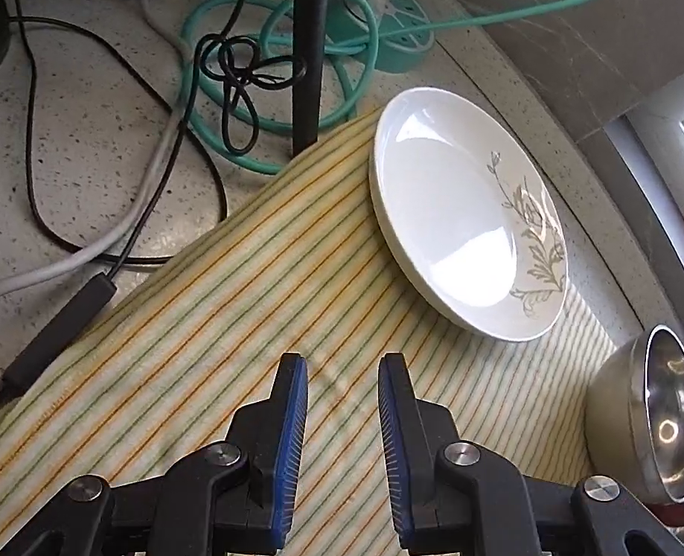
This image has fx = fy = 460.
the surface at <81, 492> → the surface at <676, 254> length - 57 cm.
depth at the surface at <205, 163> - 25 cm.
the surface at <345, 372> camera depth - 22 cm.
depth of the surface at <601, 398> - 29 cm.
depth gap the surface at <676, 254> vs the surface at <12, 498> - 30 cm.
depth at the surface at <158, 200> - 23 cm.
lens-to-surface at <81, 492> distance - 7 cm.
